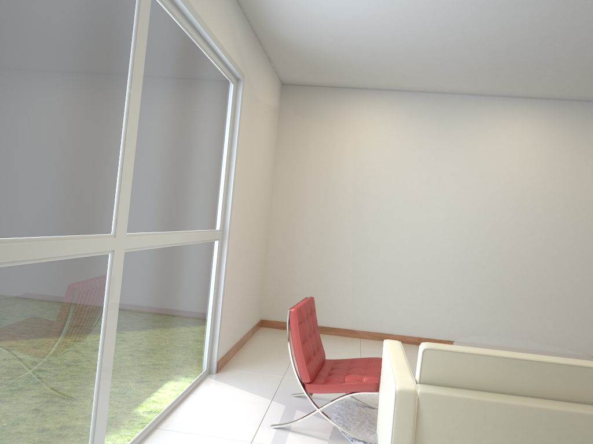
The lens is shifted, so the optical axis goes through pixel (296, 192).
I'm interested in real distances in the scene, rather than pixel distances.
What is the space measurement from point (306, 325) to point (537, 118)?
14.4ft

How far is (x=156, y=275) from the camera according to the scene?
317cm

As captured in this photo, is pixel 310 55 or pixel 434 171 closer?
pixel 310 55

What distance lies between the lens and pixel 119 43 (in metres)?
2.47

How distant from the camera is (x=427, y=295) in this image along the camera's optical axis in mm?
6397

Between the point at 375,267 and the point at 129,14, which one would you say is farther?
the point at 375,267

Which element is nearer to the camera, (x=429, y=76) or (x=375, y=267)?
(x=429, y=76)

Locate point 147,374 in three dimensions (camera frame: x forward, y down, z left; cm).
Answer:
(316, 113, 92)

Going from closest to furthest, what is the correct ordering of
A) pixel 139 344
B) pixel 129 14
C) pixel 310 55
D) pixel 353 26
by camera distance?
pixel 129 14, pixel 139 344, pixel 353 26, pixel 310 55

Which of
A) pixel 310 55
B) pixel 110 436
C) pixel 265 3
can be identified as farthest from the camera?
pixel 310 55

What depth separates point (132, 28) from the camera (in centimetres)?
258

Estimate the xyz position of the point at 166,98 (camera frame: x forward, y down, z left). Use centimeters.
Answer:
(310, -56, 79)

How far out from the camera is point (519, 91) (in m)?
6.18

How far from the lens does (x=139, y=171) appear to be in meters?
2.80

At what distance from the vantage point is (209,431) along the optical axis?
3342mm

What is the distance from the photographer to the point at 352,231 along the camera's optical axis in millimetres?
6554

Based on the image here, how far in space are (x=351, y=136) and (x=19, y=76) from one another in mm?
5140

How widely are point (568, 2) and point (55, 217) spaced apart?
374 centimetres

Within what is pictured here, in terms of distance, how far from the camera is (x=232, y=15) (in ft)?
13.6

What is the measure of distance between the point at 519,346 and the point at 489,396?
3.05 meters

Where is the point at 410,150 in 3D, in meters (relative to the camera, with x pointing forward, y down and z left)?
(6.53, -0.53, -1.46)

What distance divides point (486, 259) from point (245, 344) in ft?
10.2

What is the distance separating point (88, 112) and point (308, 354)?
222 cm
